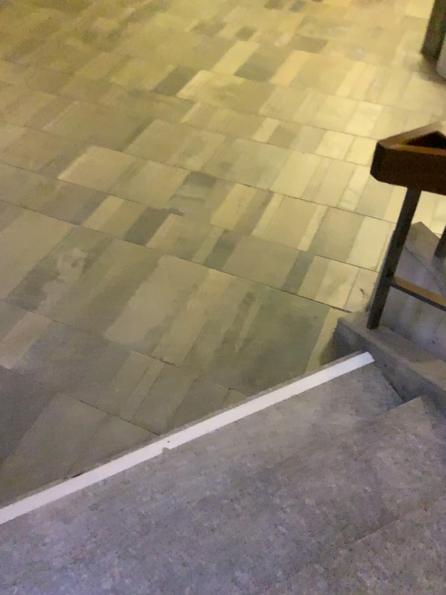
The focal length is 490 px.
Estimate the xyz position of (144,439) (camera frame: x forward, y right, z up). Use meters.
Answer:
(1.92, -0.30, -0.58)

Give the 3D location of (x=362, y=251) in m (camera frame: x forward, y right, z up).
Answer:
(2.57, 0.73, 0.21)

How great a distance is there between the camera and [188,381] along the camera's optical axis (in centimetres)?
209

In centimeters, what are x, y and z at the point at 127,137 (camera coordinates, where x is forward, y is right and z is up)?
(332, -63, 104)

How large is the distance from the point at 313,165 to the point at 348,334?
1314 mm

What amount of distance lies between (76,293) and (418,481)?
171 cm

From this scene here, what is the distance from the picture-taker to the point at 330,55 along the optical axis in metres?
4.02

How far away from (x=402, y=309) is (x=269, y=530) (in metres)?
1.07

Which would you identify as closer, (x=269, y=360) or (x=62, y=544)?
(x=62, y=544)

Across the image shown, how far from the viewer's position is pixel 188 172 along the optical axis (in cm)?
305

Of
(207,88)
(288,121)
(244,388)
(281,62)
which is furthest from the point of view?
(281,62)

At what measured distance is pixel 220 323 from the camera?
7.52 feet

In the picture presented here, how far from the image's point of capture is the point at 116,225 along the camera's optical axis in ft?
9.00

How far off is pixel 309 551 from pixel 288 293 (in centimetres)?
128

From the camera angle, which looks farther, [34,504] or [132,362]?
[132,362]

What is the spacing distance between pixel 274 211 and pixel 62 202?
123 centimetres

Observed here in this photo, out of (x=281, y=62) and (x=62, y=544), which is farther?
(x=281, y=62)

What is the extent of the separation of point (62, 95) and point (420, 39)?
2.93 metres

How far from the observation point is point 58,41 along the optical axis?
430 cm

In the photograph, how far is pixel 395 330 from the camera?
6.84 feet

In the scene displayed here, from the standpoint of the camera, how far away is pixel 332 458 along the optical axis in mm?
1560

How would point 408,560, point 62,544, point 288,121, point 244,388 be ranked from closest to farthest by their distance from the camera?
1. point 408,560
2. point 62,544
3. point 244,388
4. point 288,121

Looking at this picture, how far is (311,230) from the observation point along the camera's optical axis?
2686 millimetres
